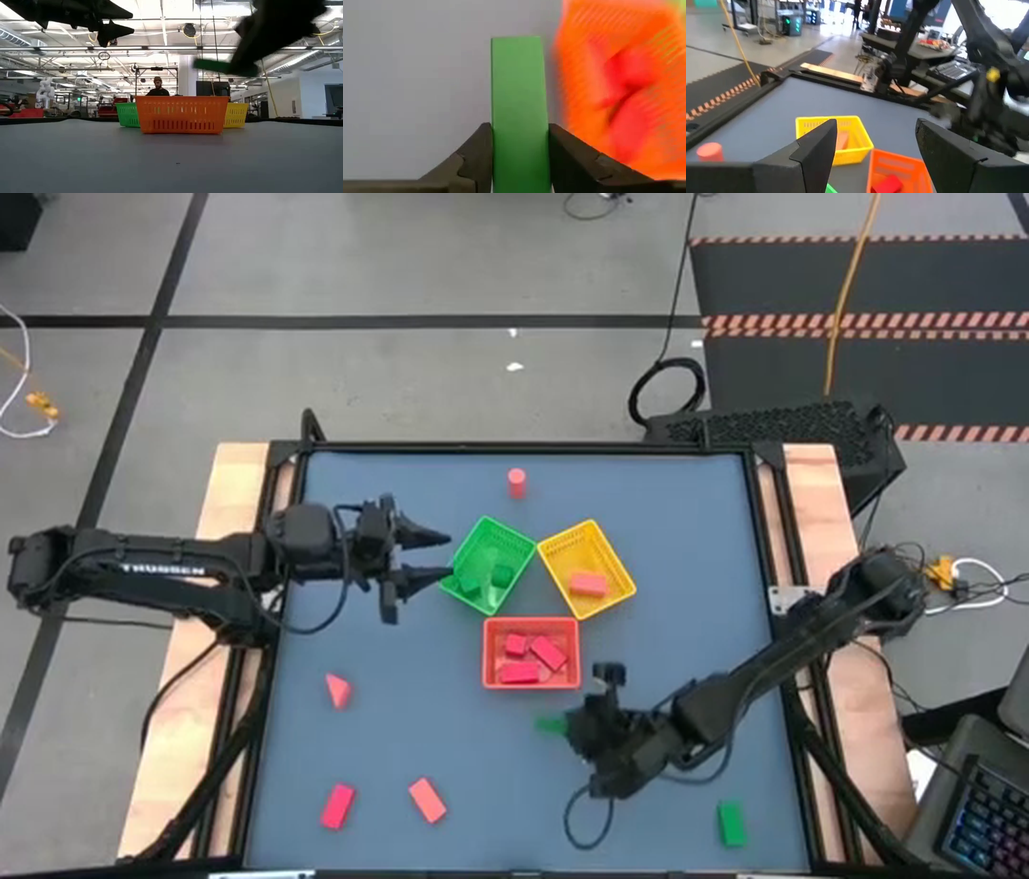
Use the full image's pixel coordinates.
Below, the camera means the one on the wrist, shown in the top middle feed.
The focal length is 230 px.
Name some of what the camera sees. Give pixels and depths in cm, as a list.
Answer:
- green block (518, 120): 9.4 cm

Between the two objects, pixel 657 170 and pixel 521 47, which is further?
pixel 657 170

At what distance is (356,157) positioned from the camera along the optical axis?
0.530ft

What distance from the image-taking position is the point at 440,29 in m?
0.220

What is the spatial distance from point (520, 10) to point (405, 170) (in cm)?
19.7

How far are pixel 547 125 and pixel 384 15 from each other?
0.203 metres

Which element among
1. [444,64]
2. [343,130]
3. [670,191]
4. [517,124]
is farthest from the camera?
[444,64]

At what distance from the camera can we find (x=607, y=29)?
226 mm

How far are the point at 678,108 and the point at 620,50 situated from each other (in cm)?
7.8

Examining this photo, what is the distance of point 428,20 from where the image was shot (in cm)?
22.1

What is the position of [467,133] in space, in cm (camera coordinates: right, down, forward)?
(-4.0, 3.1, 19.0)

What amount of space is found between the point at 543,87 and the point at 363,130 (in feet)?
0.499

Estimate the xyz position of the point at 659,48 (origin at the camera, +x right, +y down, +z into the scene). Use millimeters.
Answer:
(134, -45, 223)

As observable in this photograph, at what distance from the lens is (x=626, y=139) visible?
19.6 cm

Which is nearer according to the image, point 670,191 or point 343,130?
point 670,191

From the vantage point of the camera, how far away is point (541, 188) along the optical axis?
0.088m

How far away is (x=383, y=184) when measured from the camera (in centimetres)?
3.3

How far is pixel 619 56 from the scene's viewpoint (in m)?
0.226
